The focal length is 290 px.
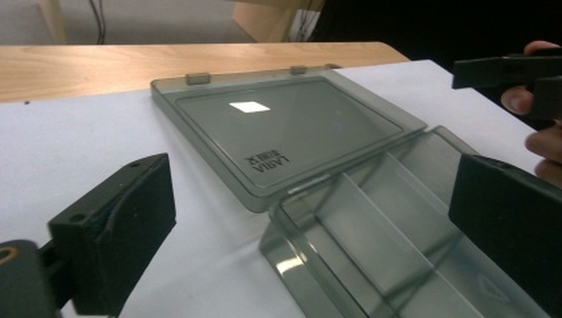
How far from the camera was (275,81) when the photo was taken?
29.1cm

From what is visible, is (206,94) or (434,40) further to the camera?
(434,40)

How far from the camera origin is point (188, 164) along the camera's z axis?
18.3cm

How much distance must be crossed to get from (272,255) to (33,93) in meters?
0.21

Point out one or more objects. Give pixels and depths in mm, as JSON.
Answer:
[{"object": "lid", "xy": [265, 163], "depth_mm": 181}]

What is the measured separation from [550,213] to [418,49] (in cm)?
117.9

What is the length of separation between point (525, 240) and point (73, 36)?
5.950 feet

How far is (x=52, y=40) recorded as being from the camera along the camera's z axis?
1310mm

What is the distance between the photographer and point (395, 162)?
0.612ft

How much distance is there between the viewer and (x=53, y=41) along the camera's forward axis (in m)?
1.30

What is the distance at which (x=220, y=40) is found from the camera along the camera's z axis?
1.86m

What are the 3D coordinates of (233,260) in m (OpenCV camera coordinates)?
(-0.024, 0.052, 0.149)

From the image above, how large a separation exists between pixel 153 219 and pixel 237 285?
0.08m

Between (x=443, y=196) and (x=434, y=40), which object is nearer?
(x=443, y=196)

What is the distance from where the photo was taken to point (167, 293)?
12.8 centimetres

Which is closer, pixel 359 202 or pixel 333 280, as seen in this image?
pixel 333 280

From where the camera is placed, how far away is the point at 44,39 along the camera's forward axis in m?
1.31

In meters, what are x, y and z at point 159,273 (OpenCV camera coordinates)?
(-0.056, 0.053, 0.132)
